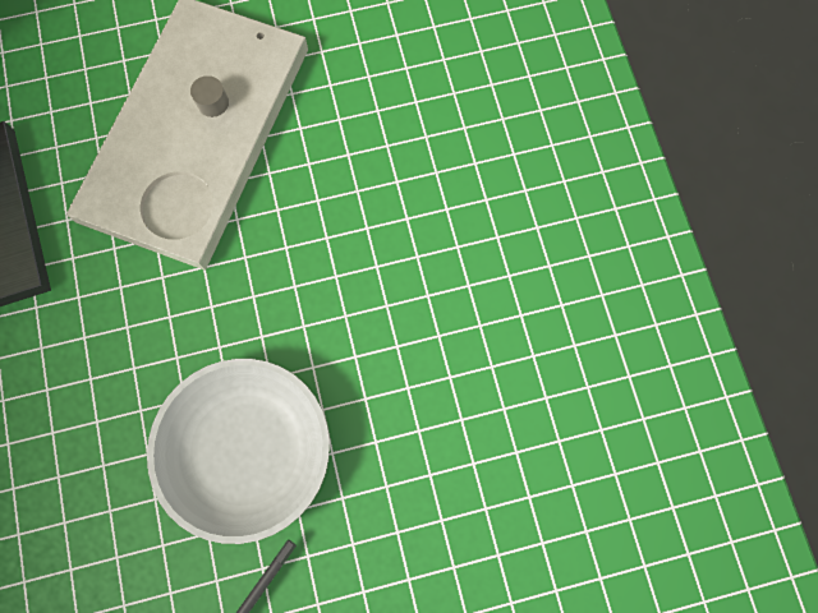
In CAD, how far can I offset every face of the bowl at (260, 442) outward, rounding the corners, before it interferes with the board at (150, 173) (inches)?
Around 2.1 inches
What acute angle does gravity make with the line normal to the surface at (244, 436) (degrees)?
Around 0°
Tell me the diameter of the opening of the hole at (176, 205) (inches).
Around 1.5 inches
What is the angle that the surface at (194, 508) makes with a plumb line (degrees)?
Around 44°
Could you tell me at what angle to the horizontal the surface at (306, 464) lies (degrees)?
Around 40°
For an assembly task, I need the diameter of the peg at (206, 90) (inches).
Around 0.7 inches
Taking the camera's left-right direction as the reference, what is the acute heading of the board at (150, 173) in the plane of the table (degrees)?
Around 69°
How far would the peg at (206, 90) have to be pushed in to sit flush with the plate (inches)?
Around 0.5 inches
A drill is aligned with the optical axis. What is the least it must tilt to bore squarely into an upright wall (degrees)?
Around 76°
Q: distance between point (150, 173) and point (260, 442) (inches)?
Around 5.9 inches
